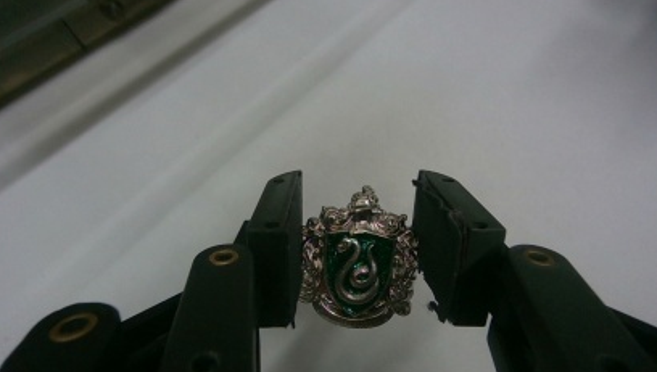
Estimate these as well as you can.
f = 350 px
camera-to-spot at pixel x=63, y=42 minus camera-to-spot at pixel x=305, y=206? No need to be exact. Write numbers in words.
three centimetres
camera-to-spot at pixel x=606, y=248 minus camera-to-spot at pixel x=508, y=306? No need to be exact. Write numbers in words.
eight centimetres
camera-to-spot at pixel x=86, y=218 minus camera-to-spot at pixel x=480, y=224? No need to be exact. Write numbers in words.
eight centimetres
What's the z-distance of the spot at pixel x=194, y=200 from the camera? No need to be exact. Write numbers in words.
sixteen centimetres
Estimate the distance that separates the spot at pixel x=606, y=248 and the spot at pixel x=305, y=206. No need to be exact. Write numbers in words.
thirteen centimetres
